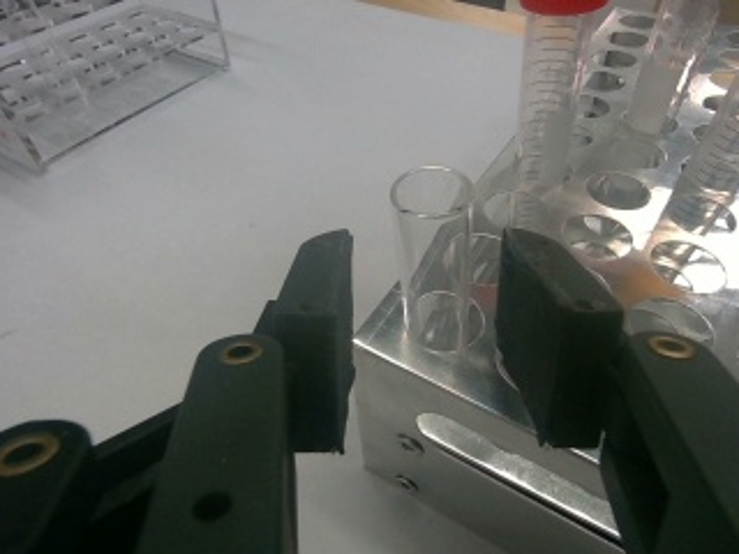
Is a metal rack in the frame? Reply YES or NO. YES
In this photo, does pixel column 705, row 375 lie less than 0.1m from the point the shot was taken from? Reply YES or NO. YES
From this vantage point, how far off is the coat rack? I don't see the coat rack anywhere in the frame.
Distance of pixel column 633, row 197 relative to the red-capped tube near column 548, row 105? 0.040m
